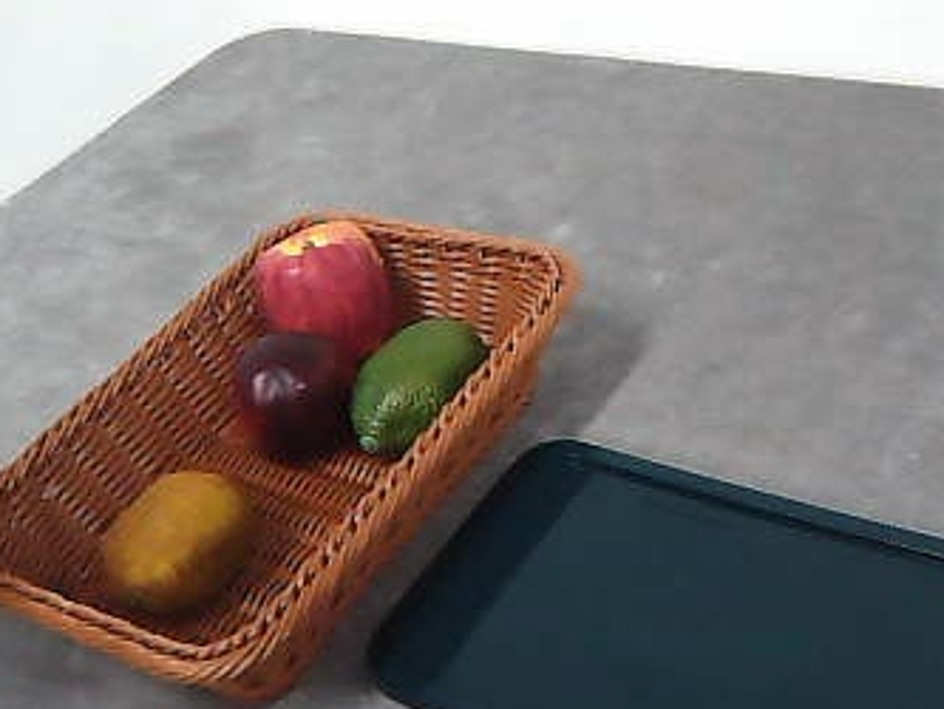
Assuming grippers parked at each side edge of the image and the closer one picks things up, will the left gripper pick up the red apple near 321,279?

yes

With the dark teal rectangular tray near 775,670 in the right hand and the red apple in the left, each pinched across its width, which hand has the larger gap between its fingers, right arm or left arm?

right arm

